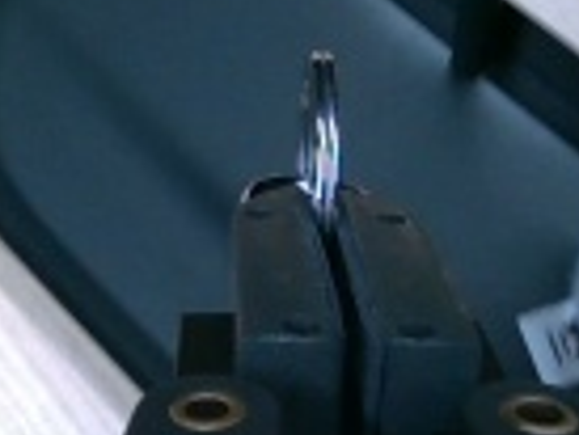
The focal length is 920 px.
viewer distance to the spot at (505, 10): 0.27 m
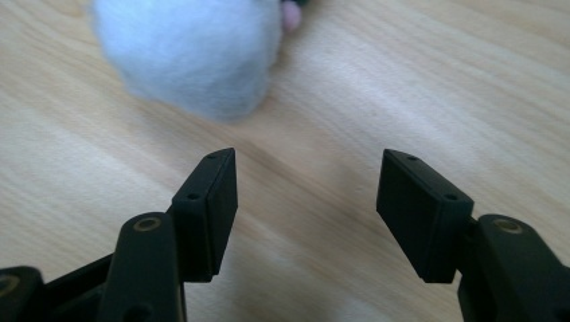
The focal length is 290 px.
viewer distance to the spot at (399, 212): 0.09 m
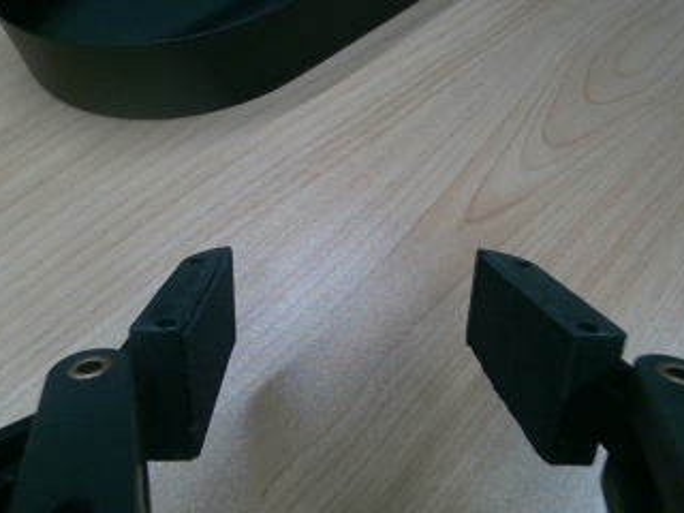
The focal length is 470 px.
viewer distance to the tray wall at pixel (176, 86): 0.16 m
